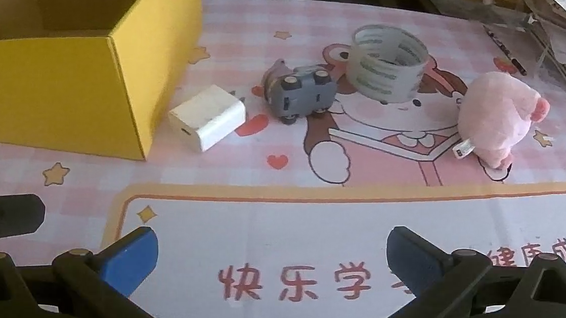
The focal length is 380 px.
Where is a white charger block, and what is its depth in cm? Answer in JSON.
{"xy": [208, 117], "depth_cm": 29.9}
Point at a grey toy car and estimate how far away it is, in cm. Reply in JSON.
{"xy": [300, 97], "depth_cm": 32.3}
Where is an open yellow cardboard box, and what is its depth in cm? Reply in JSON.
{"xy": [45, 87], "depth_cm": 24.6}
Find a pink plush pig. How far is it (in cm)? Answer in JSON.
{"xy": [503, 116], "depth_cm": 27.2}
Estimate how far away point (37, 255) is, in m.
0.232
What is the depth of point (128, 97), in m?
0.250
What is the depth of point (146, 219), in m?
0.262
